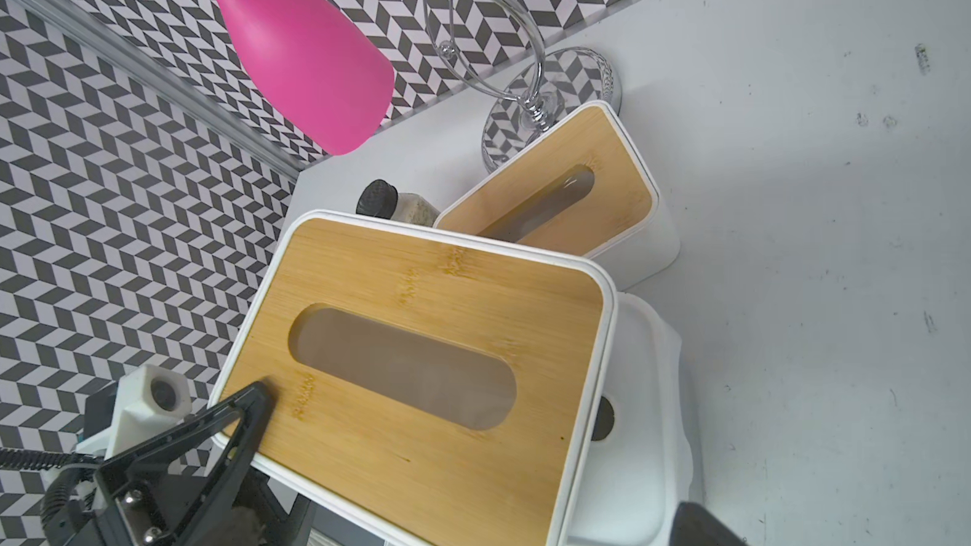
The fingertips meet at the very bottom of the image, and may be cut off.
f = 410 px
| the small jar horizontal offset from tool tip | 46 mm left. |
| the small jar approach depth from the gripper tips | 295 mm. |
